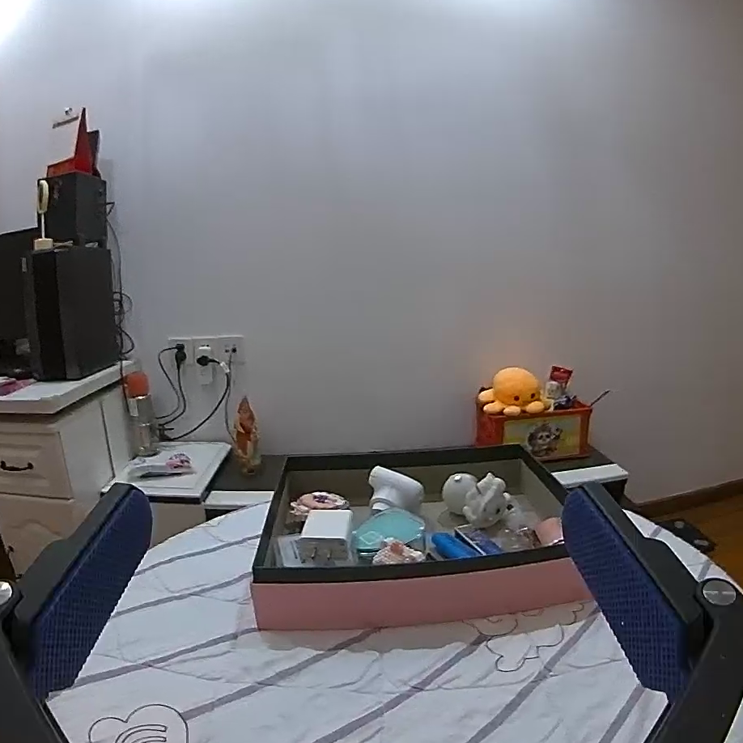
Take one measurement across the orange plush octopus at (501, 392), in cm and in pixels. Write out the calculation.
True span ≈ 18.3 cm
Endpoints: (479, 394), (540, 389)
Span in pixels = √((540 - 479)² + (394 - 389)²) = 61 px
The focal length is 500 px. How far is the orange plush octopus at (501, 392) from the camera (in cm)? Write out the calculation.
Distance from the camera = focal length × true span / span in pixels = 500 × 18.3 / 61 = 150.0 cm
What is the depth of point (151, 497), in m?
1.197
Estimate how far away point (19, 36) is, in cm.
138.7
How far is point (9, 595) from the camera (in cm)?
6.1
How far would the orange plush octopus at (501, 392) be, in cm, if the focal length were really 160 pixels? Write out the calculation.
Distance from the camera = focal length × true span / span in pixels = 160 × 18.3 / 61 = 48.0 cm
